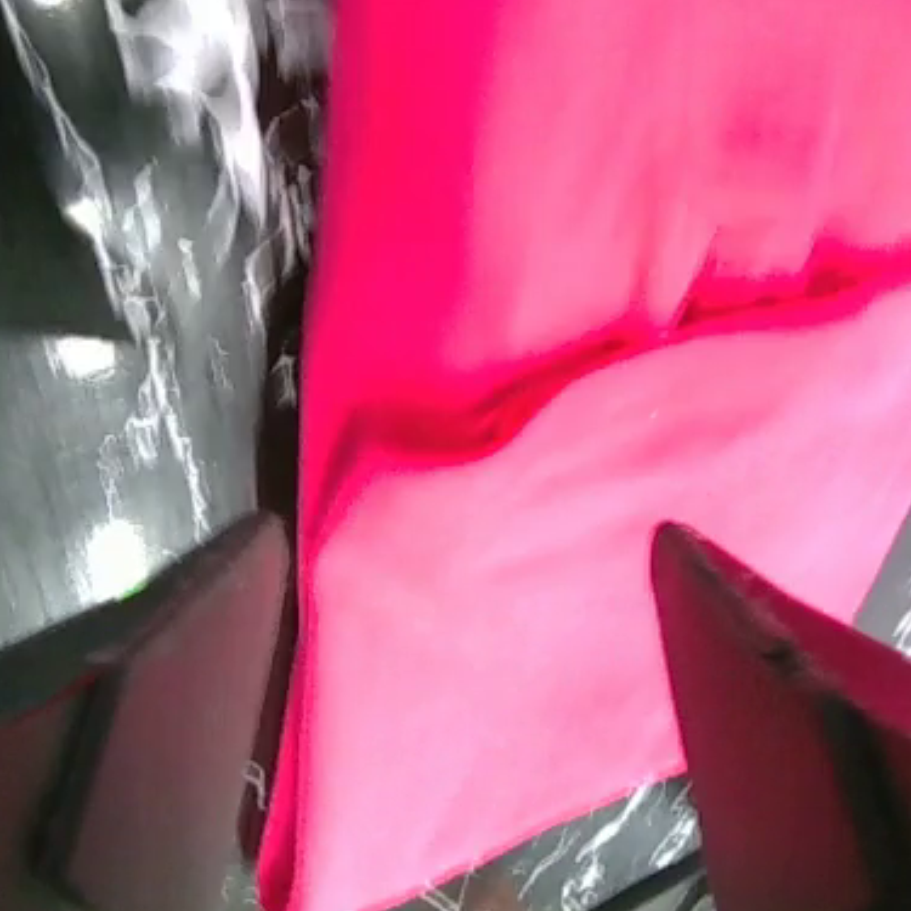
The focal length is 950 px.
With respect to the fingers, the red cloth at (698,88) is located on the right.
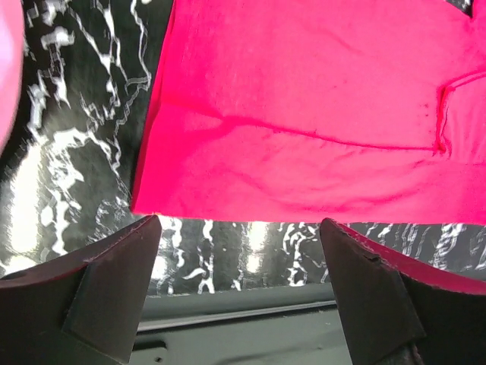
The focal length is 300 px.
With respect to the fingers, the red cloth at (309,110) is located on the right.
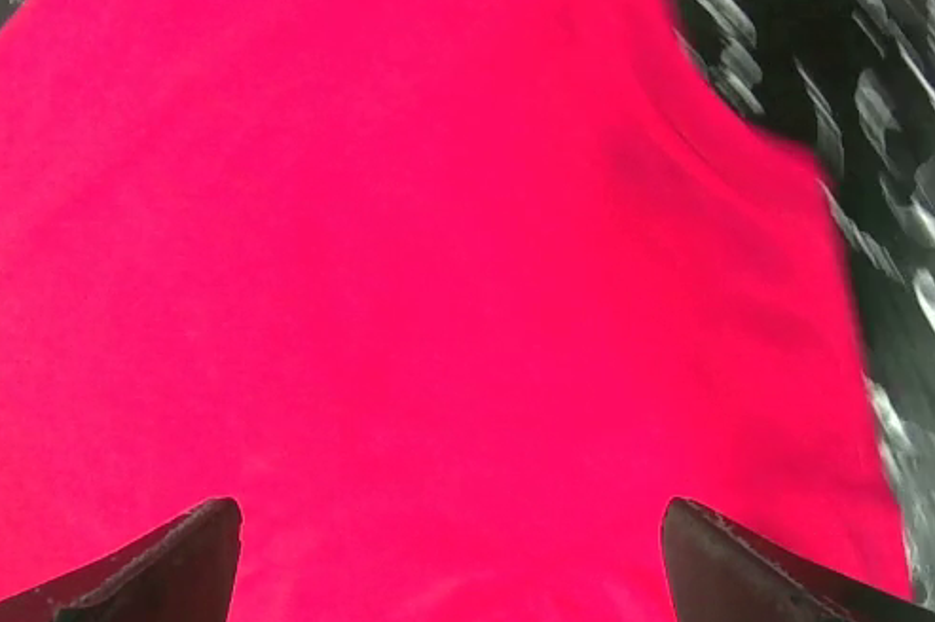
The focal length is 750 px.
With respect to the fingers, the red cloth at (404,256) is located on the left.
